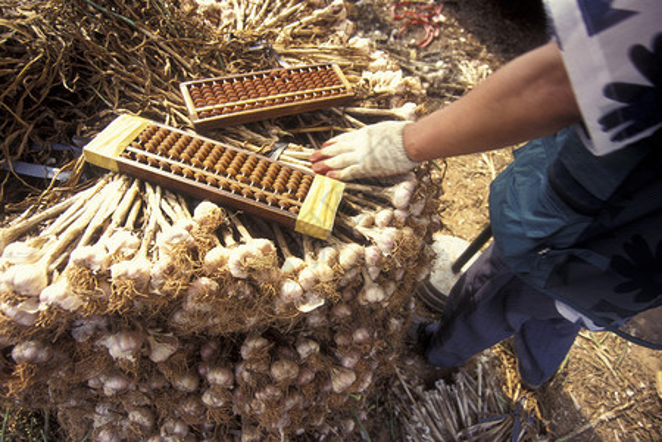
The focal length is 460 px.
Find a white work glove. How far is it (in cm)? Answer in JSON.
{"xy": [365, 153], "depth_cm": 73.1}
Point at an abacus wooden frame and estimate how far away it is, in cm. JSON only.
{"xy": [271, 108], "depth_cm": 78.1}
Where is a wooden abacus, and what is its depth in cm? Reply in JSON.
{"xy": [216, 174], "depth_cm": 68.9}
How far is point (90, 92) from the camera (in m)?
0.81
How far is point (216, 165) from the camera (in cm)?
70.0
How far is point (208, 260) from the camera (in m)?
0.62
